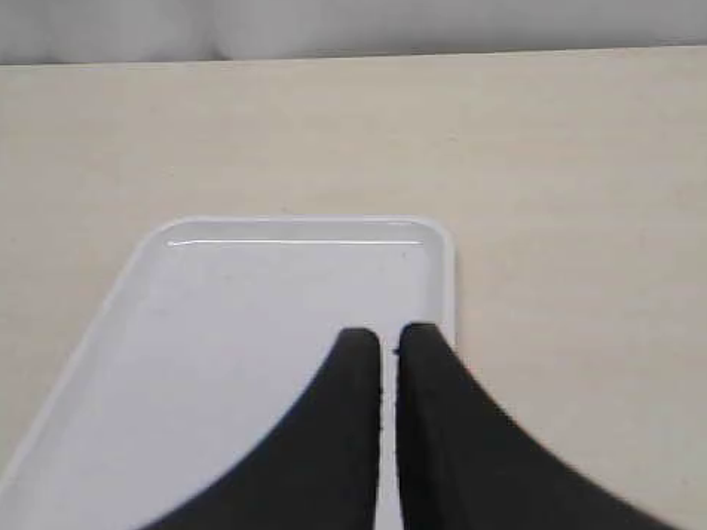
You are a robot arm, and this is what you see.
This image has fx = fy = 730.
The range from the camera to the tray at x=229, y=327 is 16 in.
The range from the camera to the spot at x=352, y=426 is 3 in.
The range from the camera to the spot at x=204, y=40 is 27 in.
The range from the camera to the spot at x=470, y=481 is 3 in.
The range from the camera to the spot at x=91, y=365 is 15 in.
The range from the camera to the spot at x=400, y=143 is 21 in.
